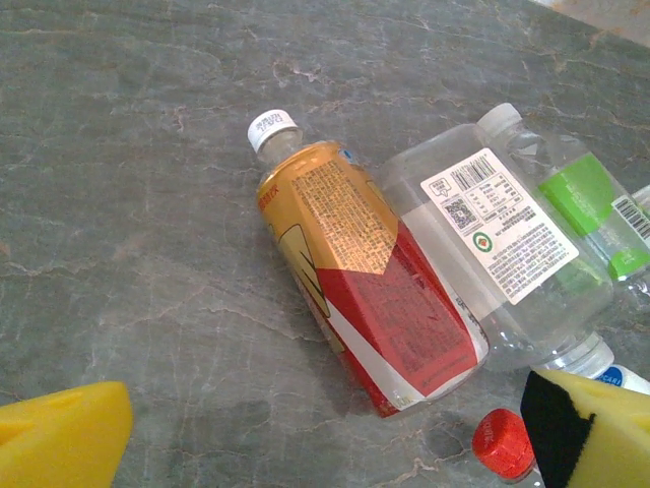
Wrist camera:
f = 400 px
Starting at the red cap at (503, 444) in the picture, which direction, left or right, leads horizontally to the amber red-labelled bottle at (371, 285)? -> left
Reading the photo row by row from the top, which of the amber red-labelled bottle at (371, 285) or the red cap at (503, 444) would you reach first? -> the amber red-labelled bottle
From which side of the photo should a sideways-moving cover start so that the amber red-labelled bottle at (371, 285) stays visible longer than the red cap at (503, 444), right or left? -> right
